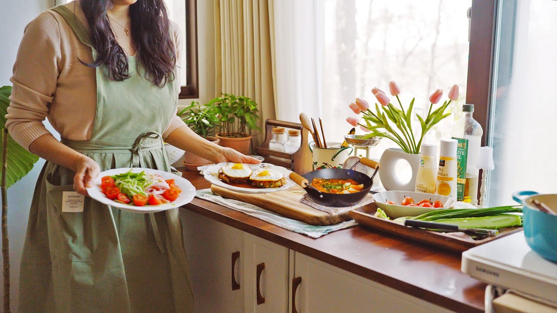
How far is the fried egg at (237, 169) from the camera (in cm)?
165.9
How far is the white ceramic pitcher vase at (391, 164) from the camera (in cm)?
172.1
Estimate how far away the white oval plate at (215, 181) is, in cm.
164.5
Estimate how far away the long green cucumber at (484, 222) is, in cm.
127.7
